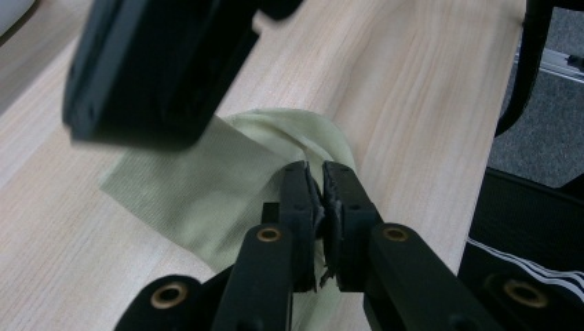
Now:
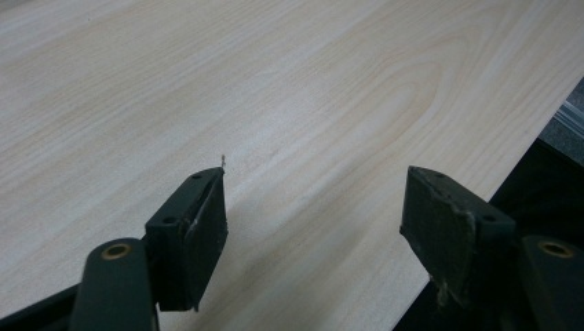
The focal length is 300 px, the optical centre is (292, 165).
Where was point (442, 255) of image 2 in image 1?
on the gripper
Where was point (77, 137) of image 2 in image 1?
out of view
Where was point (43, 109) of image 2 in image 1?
out of view
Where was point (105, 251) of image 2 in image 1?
on the gripper
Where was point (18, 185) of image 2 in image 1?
out of view
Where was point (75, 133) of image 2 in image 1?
out of view
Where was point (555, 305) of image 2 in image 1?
on the gripper
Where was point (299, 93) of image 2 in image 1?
out of view
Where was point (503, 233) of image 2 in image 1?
on the gripper
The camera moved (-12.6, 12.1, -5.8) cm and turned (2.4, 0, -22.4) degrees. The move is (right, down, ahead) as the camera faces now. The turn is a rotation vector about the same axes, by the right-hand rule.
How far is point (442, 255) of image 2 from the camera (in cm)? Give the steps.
In image 1: it moves with the camera, so can't triangulate
Estimated depth ≈ 7.2 cm
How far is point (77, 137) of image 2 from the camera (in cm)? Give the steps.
In image 1: out of view, so can't triangulate
Estimated depth ≈ 12.2 cm
